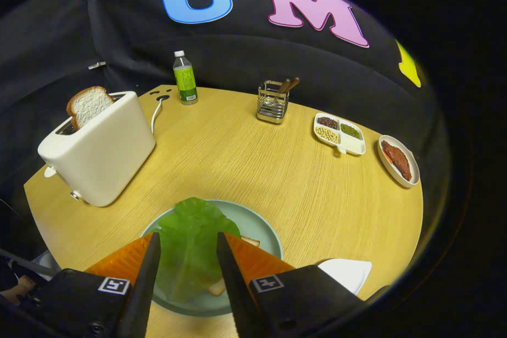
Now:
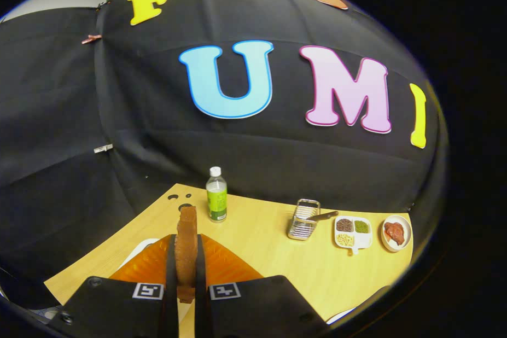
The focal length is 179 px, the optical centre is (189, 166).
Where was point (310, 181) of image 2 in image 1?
[285, 77]
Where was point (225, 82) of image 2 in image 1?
[192, 0]
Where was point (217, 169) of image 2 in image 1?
[181, 51]
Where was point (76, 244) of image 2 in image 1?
hidden
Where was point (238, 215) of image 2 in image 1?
[210, 100]
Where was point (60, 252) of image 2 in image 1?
hidden
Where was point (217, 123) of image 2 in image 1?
[190, 29]
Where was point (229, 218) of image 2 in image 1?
[200, 102]
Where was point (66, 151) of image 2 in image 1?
[65, 72]
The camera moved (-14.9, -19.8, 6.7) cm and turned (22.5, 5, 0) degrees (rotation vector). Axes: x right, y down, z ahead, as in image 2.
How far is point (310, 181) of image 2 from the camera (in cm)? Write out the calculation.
Match in image 1: (285, 77)
Lens distortion: too large to triangulate
Estimated depth ≈ 53.6 cm
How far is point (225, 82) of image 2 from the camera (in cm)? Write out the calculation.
Match in image 1: (192, 0)
Lens distortion: too large to triangulate
Estimated depth ≈ 53.4 cm
